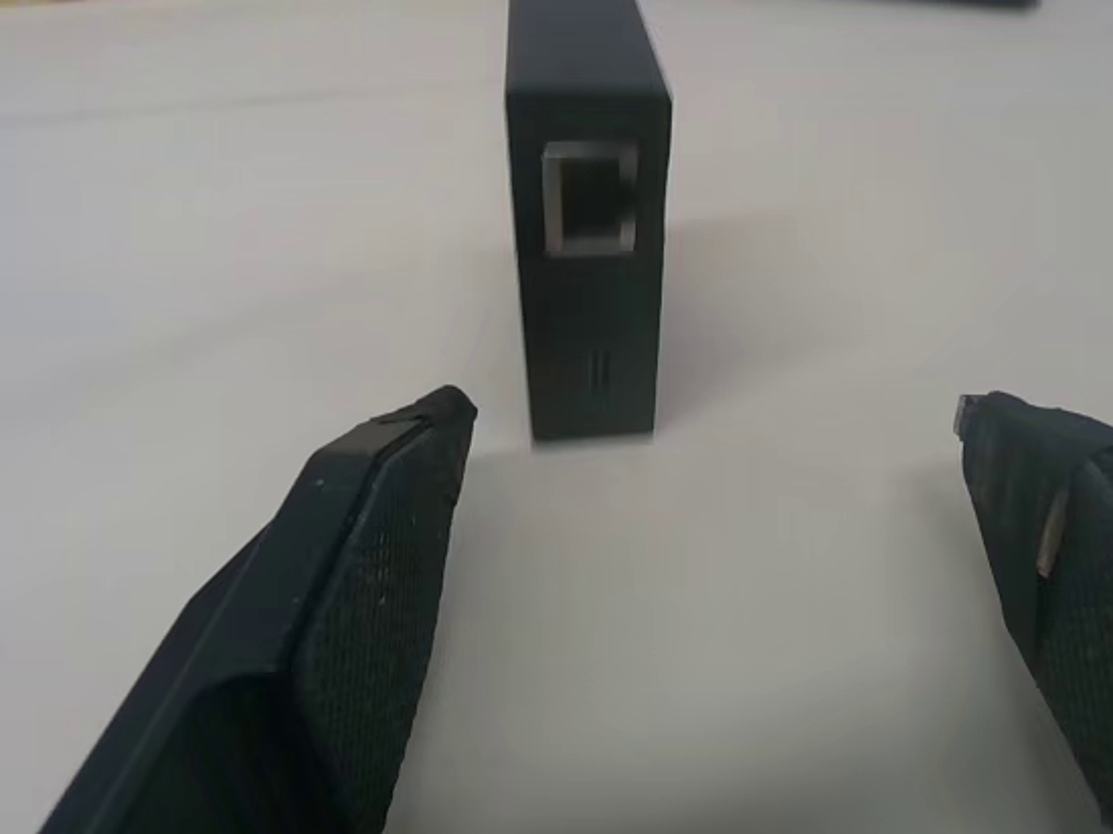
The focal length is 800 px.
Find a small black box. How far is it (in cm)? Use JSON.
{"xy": [587, 84], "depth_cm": 8.5}
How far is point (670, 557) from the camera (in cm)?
10.3
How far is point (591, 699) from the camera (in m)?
0.088
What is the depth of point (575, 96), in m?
0.084
